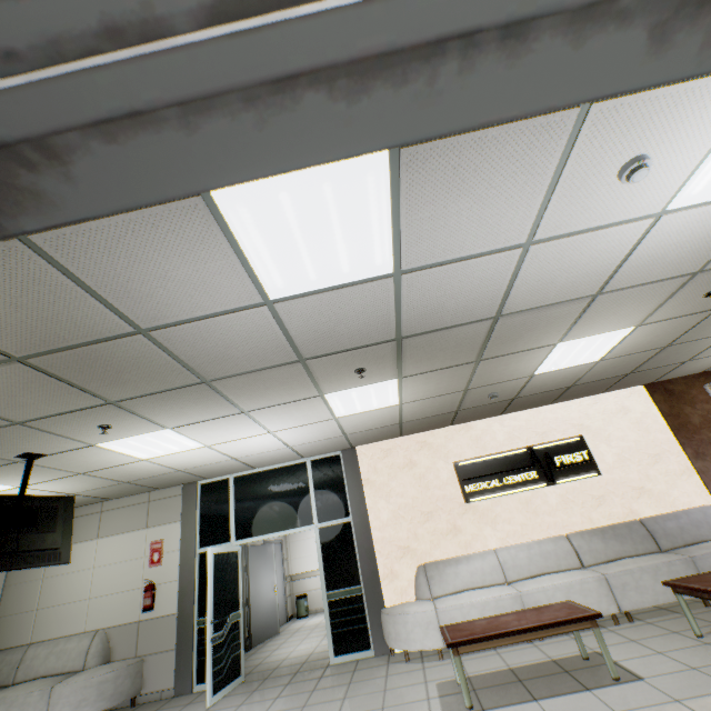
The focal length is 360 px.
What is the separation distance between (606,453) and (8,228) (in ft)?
26.7

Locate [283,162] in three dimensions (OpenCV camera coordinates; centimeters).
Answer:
(-11, -30, 55)

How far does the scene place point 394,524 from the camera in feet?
21.1

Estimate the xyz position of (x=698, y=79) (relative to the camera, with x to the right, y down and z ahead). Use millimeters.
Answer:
(1730, -1394, 1795)

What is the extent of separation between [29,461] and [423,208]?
5.44 meters

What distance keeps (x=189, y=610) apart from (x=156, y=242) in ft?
22.4

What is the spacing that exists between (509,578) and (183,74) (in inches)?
274

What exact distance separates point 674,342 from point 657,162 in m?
4.19

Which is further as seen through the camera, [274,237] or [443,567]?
[443,567]

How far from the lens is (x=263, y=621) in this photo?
8461 mm

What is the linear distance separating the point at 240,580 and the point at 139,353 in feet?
17.4

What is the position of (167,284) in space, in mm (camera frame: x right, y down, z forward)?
(-1249, -468, 2357)

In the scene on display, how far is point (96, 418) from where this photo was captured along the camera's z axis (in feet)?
12.8

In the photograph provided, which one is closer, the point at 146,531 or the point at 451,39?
the point at 451,39

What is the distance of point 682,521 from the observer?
5730 millimetres

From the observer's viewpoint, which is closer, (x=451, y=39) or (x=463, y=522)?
(x=451, y=39)

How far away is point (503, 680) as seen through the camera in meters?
3.88

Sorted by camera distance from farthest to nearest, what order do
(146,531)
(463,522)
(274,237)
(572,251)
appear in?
1. (146,531)
2. (463,522)
3. (572,251)
4. (274,237)

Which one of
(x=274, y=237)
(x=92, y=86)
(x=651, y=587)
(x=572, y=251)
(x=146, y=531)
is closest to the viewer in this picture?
(x=92, y=86)

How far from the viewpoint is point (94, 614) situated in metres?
6.38

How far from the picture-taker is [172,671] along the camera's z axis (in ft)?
19.3

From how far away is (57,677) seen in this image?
5566mm

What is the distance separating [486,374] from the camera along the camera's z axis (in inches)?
194
